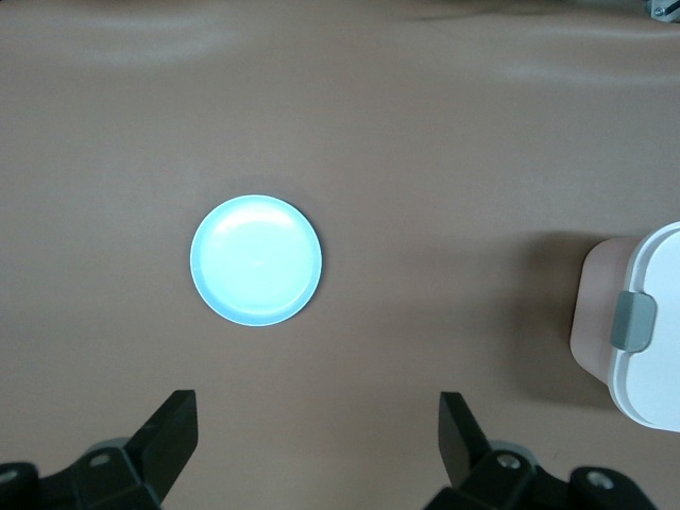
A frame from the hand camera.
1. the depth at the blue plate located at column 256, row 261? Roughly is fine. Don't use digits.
five hundred ninety-three millimetres
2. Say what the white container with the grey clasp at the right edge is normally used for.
Storing things, such as food
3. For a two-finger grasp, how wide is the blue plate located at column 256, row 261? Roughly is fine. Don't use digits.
one hundred eighty-seven millimetres
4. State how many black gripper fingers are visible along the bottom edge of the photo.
Two
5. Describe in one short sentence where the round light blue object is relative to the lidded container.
The round light blue object is to the left of the lidded container.
